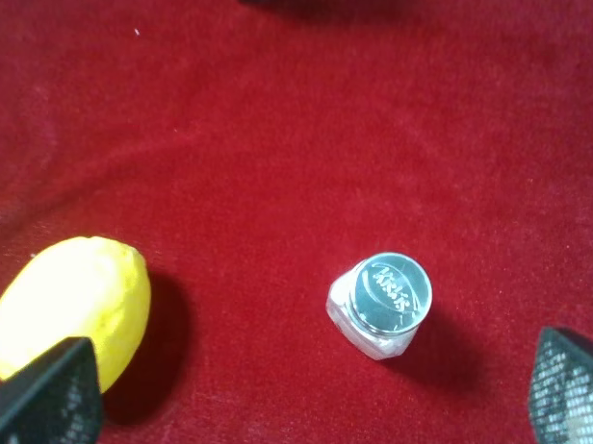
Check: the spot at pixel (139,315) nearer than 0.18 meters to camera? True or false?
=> False
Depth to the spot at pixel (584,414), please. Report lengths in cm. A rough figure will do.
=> 9 centimeters
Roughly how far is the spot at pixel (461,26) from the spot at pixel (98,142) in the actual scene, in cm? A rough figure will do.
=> 22 centimeters
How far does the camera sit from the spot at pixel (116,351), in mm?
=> 261 millimeters
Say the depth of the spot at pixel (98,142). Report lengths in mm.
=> 335 millimeters
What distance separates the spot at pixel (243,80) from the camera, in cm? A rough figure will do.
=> 35 centimeters
